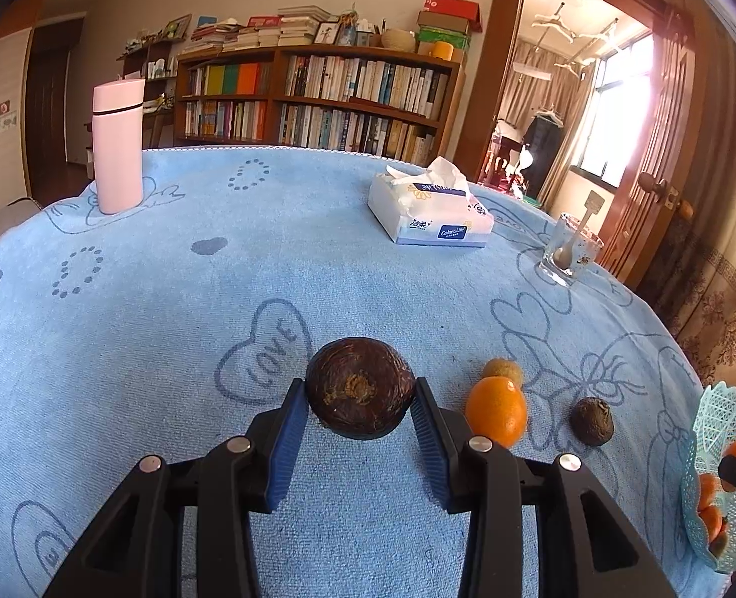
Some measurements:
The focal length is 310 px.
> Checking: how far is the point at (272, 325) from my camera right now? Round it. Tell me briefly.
I'd say 19 cm.
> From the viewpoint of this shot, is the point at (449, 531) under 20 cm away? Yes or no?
Yes
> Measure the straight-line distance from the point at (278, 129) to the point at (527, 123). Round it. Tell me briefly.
They're about 419 cm apart.
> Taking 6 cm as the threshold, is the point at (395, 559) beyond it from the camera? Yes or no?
Yes
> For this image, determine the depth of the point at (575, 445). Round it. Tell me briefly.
The depth is 16 cm.
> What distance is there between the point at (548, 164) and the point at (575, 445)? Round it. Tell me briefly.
Looks like 468 cm.
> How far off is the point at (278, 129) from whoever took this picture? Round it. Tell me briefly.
131 cm.
